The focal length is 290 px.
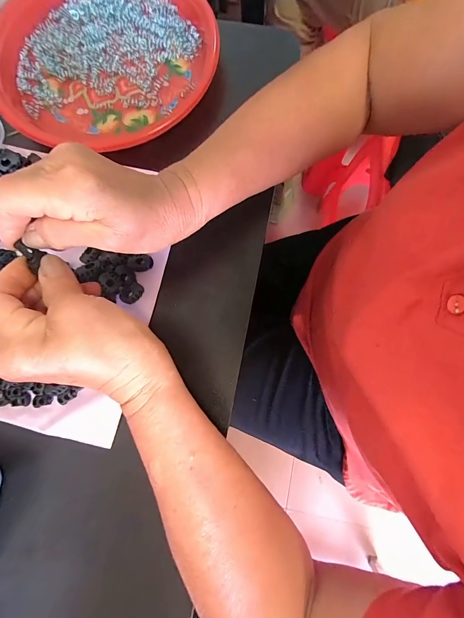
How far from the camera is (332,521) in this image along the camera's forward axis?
94.2 centimetres

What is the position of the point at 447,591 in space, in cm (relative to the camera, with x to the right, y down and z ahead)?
(11.0, 14.3, 15.0)

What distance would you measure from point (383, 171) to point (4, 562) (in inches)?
30.09

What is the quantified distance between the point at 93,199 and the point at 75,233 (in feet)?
0.097

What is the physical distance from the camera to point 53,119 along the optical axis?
0.319 metres

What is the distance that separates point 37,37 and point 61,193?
313mm

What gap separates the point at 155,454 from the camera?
0.666 feet

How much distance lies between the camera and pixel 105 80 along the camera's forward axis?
31.6cm

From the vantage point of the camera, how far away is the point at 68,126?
12.39 inches

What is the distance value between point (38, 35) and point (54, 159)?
11.49 inches

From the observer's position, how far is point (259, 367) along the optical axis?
39.3 centimetres

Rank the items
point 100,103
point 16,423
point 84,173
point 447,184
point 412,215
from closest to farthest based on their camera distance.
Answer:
point 84,173, point 447,184, point 412,215, point 16,423, point 100,103

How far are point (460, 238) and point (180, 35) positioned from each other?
358 mm

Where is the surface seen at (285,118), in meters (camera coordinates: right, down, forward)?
(0.044, -0.157, 0.229)

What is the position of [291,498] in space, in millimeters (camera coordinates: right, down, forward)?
(196, 597, 955)

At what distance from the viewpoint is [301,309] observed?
0.400m

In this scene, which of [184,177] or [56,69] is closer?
[184,177]

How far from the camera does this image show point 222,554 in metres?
0.198

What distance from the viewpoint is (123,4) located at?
0.320 metres

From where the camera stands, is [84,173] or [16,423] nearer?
[84,173]

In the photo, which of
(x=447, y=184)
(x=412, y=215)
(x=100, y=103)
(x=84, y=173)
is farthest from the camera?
(x=100, y=103)

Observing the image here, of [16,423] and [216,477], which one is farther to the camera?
[16,423]

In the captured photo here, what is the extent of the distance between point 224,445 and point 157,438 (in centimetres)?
5.1
